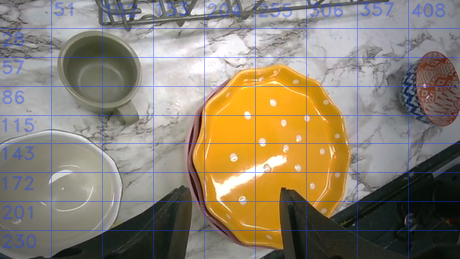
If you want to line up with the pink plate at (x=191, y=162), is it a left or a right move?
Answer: Left
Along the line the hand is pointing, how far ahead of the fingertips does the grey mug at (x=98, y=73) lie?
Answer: 17.5 centimeters
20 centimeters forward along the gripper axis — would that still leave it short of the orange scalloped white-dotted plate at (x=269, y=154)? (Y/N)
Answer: N
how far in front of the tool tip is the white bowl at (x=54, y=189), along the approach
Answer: 7.8 centimeters
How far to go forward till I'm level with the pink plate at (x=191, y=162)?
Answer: 10.0 centimeters
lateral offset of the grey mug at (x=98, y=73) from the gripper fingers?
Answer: Left 14.3 centimeters
